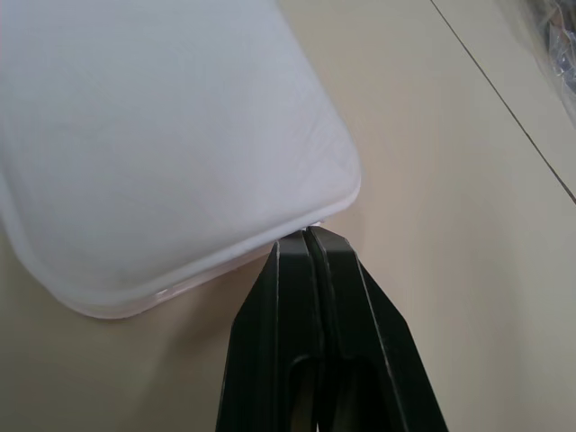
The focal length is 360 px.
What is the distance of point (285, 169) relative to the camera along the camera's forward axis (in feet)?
0.314

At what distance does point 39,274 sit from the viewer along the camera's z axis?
0.242 ft

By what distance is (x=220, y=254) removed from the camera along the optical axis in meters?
0.081

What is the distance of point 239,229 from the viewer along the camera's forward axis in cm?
8.5

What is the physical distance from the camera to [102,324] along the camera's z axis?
0.078m

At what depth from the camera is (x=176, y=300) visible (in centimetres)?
8.5

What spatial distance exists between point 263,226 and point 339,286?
0.028 m

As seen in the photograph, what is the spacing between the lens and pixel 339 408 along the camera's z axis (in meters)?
0.060

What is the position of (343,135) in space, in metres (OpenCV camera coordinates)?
(0.019, -0.025, 0.110)

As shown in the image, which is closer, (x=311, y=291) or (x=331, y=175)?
(x=311, y=291)

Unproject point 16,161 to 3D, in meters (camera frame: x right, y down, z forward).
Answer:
(-0.058, -0.012, 0.077)

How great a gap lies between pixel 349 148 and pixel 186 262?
0.197ft

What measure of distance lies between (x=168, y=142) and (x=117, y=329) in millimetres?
46

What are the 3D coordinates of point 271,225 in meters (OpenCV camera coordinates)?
(-0.003, 0.002, 0.087)

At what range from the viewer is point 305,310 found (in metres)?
0.063

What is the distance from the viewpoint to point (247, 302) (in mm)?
66

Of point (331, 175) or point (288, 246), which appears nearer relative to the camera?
point (288, 246)

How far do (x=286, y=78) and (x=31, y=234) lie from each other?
7.9cm

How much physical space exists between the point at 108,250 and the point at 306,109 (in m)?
0.067

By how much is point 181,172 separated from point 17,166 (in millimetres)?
35
